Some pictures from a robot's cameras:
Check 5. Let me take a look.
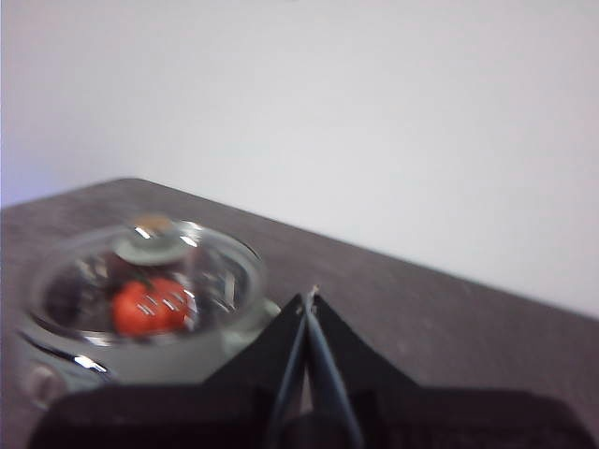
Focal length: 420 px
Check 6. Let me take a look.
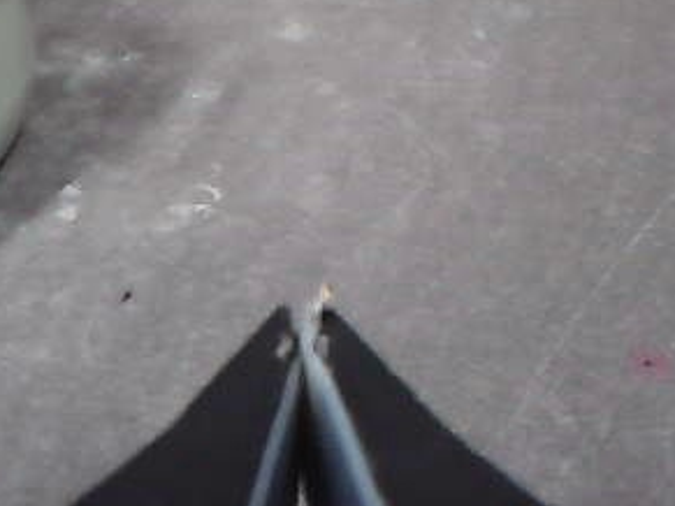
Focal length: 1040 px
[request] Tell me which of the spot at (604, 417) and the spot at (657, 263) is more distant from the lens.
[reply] The spot at (657, 263), I'd say.
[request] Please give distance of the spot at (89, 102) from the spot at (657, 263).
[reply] Roughly 242 mm.
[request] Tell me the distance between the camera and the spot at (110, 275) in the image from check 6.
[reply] Close to 347 mm.
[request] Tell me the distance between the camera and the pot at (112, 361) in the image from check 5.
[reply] About 356 mm from the camera.
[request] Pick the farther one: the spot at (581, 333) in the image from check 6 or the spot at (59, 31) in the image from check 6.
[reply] The spot at (59, 31) in the image from check 6 is further away.
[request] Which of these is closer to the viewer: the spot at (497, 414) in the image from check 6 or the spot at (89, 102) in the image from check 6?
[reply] That's the spot at (497, 414) in the image from check 6.
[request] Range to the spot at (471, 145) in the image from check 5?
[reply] Looks like 713 mm.
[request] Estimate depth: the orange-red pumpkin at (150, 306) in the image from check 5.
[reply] I'd estimate 452 mm.
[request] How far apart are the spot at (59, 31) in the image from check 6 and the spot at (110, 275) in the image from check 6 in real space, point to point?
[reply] Close to 200 mm.
